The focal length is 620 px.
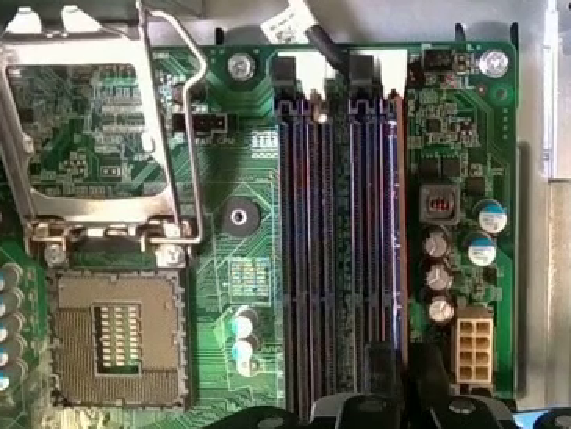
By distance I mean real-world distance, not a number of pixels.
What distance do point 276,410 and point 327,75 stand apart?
0.087 meters

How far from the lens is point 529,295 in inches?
7.31

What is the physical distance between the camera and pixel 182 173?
0.601ft

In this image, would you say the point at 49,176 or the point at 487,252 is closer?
the point at 487,252

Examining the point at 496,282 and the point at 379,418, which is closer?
the point at 379,418

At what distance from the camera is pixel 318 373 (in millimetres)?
182

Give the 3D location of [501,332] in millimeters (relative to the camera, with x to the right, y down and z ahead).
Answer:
(63, 35, 178)

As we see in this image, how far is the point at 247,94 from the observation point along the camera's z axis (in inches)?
7.09

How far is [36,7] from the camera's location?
16.2cm

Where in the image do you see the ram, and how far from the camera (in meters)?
[399,227], 0.168 meters

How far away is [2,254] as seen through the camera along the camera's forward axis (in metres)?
0.200

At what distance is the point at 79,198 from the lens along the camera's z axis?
0.614ft

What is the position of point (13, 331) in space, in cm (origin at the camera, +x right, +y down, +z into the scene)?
(-8.1, 3.5, 19.9)

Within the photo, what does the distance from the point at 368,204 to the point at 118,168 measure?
76 millimetres

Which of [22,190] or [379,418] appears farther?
[22,190]

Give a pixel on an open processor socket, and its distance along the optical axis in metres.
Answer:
[118, 335], 0.197 metres

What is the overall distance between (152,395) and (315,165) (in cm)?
8.7

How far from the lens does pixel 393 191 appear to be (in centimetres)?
16.7

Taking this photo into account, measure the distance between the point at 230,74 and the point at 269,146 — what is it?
0.024 m
